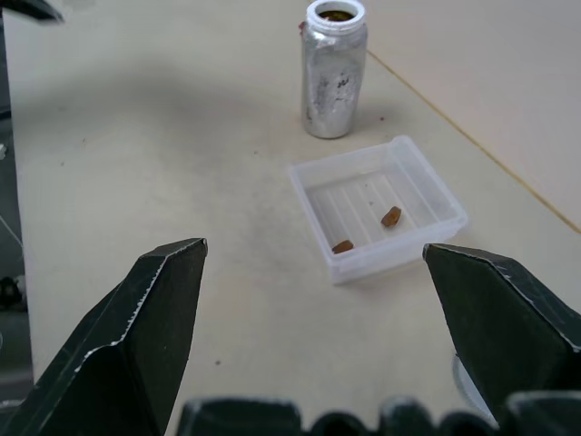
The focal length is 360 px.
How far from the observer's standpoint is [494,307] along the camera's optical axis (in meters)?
0.07

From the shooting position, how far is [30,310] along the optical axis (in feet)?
0.84

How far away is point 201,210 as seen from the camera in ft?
0.99

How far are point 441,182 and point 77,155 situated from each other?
335 millimetres

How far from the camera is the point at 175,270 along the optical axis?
0.257 feet

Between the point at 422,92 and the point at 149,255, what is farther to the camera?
the point at 422,92

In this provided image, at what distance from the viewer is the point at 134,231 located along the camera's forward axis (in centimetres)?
29.2

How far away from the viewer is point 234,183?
12.52 inches

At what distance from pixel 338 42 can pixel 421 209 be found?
147 mm

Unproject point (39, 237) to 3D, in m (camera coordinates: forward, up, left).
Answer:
(0.292, -0.016, 0.202)

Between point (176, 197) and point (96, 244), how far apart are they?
0.240 feet

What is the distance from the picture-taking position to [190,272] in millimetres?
89

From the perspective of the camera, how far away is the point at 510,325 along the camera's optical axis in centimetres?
6.9

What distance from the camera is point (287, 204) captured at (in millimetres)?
303

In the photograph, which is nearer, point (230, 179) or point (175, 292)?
point (175, 292)

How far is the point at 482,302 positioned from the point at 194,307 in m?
0.07

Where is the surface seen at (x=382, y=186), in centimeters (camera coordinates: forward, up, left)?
(30.5, 2.7, -8.2)

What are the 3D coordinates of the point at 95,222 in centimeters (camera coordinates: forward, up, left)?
(29.9, -0.3, 15.9)

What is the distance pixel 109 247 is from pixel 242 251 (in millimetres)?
107

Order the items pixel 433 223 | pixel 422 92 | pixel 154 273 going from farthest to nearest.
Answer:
pixel 422 92 > pixel 433 223 > pixel 154 273

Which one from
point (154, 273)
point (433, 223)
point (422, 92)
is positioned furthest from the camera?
point (422, 92)

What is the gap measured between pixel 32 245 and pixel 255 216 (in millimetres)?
181
